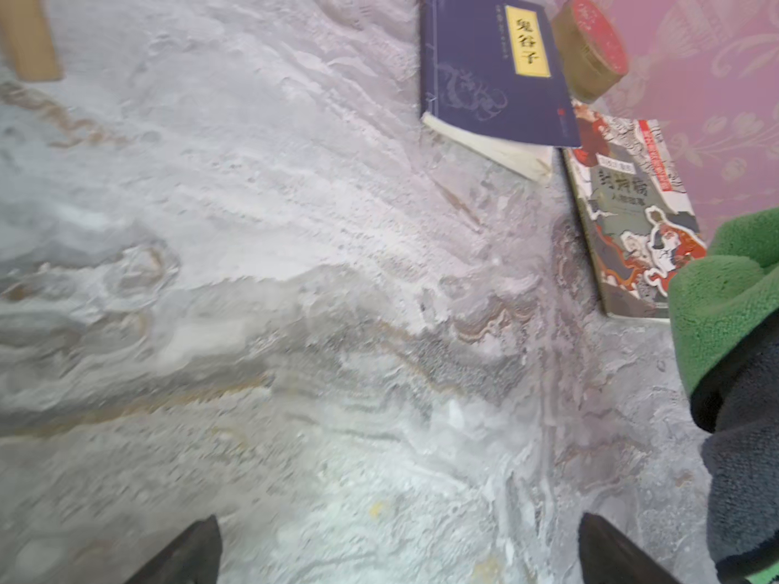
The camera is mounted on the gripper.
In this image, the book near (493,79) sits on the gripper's right.
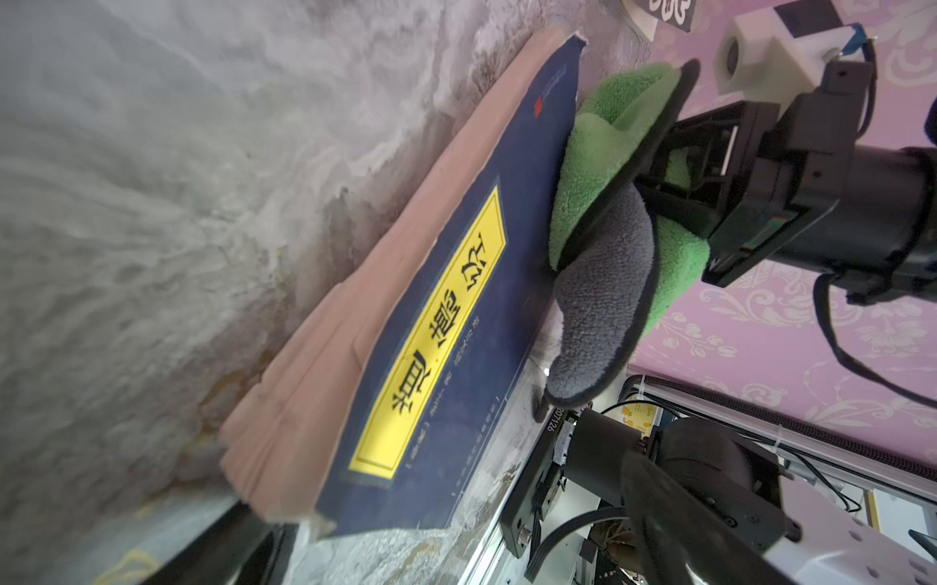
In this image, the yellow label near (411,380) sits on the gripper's left.
